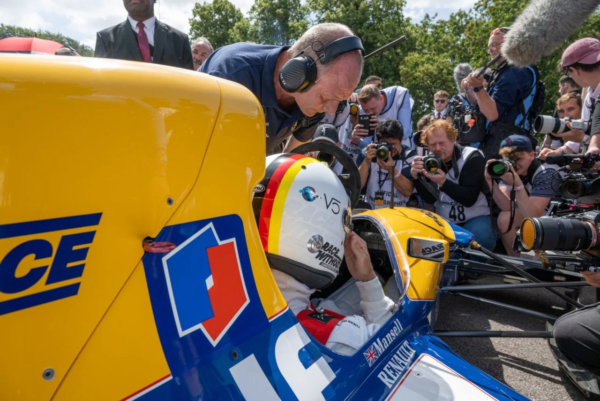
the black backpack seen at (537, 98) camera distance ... 260 cm
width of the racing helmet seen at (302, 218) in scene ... 23 cm
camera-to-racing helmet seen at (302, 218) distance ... 108 cm
